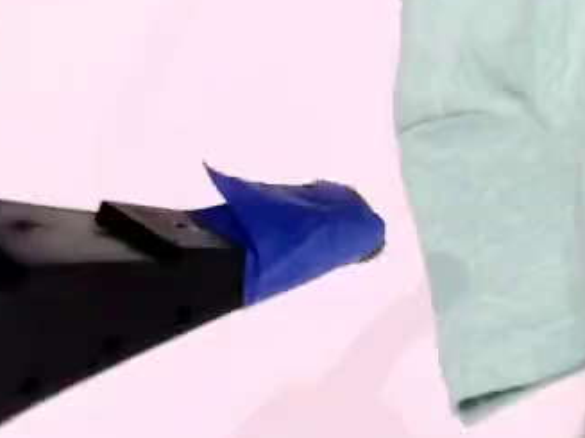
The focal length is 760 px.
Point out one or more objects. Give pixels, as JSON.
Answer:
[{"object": "spread sleeve", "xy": [546, 281]}]

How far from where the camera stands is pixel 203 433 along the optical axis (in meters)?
0.236

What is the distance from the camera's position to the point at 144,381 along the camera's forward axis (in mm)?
268

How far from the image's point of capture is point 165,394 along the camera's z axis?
257mm

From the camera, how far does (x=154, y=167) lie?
1.033 feet
